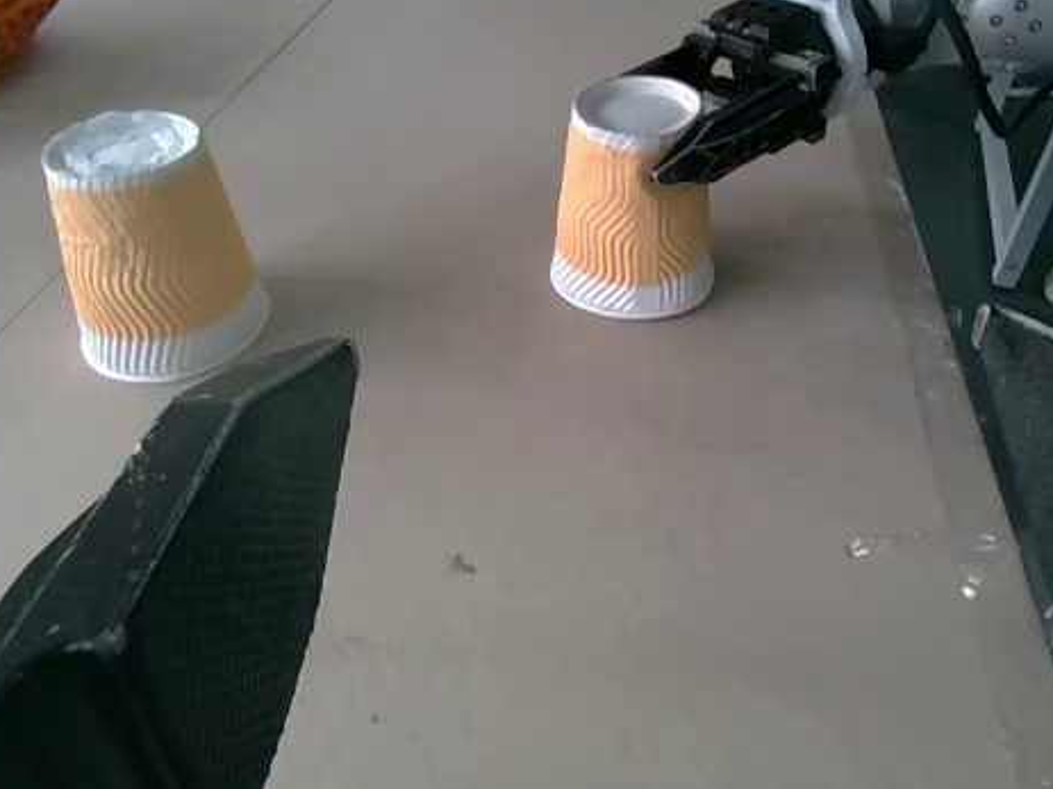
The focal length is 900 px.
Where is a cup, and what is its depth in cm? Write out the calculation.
Pixel: (169, 299)
Endpoints: (66, 275), (233, 215)
Apparent size = √((233 - 66)² + (275 - 215)²) = 177 px
True size ≈ 6.2 cm
Depth = focal length × true size / apparent size = 900 × 6.2 / 177 = 31.5 cm
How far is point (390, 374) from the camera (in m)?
0.35
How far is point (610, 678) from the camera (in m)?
0.25
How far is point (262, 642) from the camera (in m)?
0.07
